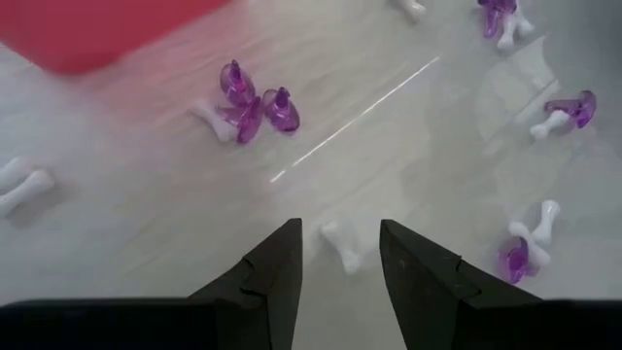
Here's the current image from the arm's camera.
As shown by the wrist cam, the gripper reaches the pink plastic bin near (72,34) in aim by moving up.
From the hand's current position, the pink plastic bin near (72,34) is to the left.
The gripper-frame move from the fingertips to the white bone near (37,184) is 123 mm to the left, 9 mm up and 22 mm forward.
